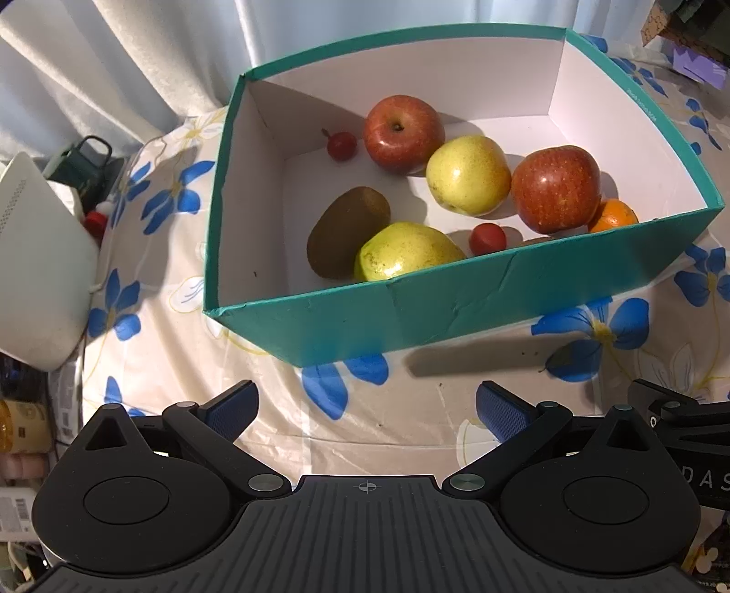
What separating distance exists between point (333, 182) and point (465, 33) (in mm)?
174

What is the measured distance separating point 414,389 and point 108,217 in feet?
1.387

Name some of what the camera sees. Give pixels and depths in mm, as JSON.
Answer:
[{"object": "box", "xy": [456, 301], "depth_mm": 152}]

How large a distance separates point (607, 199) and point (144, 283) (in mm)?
410

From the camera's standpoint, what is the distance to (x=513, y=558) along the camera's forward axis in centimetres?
3.9

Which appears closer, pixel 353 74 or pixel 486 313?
pixel 486 313

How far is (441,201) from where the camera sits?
22.7 cm

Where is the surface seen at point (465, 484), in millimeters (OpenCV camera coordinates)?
(20, 37, 60)

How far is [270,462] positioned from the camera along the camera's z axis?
206 millimetres

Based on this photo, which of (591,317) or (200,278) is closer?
(591,317)

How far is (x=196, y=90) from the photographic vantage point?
0.333m

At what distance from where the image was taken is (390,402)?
21.0 centimetres

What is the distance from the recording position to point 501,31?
0.197 metres

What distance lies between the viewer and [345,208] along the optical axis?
0.736 feet

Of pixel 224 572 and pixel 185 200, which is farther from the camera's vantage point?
pixel 185 200

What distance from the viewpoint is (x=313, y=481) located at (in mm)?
61

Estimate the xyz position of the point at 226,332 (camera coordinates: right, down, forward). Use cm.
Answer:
(-10.7, 2.5, 24.8)

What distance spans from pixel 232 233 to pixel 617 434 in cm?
19.0
